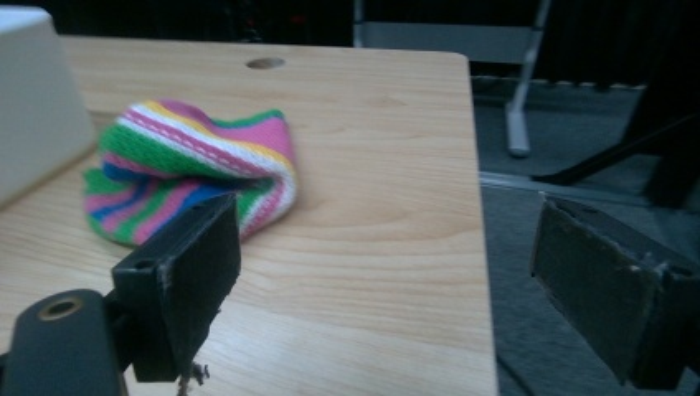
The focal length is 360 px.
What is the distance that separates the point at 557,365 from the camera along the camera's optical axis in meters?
0.753

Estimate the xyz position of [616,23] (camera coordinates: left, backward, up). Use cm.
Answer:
(-111.2, -148.2, 72.3)

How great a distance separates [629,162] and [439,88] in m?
1.358

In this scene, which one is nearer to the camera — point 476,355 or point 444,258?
point 476,355

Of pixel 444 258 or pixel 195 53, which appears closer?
pixel 444 258

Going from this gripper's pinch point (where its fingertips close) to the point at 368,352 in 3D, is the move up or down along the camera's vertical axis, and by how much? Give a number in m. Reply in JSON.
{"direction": "down", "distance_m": 0.057}

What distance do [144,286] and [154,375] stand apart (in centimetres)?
1.8

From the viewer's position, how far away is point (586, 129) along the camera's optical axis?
1.577 m

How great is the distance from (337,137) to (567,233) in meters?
0.231

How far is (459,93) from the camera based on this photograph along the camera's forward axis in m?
0.367

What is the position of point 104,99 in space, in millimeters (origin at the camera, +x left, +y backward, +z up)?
(253, -368, 101)

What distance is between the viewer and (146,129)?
18.2cm

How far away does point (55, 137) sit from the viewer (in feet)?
0.810

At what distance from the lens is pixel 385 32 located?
1.384 metres

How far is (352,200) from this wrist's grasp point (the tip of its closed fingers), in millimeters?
116

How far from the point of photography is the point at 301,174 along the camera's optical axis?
9.94 inches

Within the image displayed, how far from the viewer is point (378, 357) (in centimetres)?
14.5

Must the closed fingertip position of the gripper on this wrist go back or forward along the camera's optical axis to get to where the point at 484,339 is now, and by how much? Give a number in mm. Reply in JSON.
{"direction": "forward", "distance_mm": 38}

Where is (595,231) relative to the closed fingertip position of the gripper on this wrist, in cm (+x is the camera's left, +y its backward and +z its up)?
(-4.0, 4.2, 0.0)

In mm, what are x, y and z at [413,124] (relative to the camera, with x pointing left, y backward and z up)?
(-56, -312, 63)

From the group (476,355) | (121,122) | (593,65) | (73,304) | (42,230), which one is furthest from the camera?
(593,65)

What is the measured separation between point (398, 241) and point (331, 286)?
47 millimetres

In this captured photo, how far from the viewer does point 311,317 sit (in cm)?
16.1

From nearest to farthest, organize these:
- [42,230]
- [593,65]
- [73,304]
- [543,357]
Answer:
[73,304] → [42,230] → [543,357] → [593,65]

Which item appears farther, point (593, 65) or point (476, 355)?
point (593, 65)

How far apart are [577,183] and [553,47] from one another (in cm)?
69.7

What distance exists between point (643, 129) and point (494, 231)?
0.661 meters
